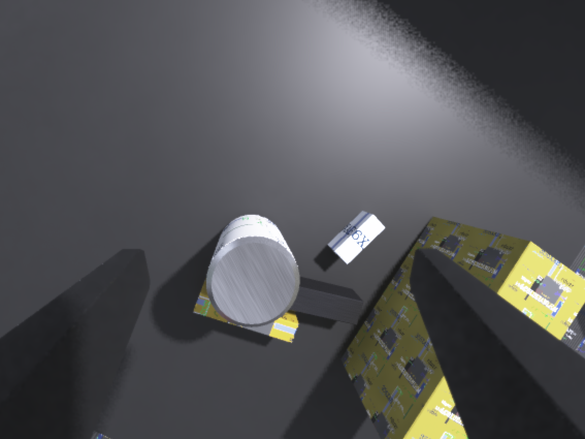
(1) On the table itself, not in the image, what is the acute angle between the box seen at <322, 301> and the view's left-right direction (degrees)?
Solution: about 16°
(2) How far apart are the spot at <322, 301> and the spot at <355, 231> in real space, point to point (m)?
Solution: about 0.074 meters
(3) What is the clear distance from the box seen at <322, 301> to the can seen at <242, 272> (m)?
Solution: about 0.009 meters
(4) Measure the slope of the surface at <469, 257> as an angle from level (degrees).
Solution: about 90°
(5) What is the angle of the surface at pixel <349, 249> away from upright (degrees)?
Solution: about 90°
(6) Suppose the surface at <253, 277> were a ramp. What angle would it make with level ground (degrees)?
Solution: about 0°
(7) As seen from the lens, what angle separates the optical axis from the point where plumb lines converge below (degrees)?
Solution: about 11°
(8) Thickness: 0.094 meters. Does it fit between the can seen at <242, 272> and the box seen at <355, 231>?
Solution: no
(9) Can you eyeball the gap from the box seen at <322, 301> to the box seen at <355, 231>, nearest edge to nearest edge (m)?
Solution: about 0.031 meters
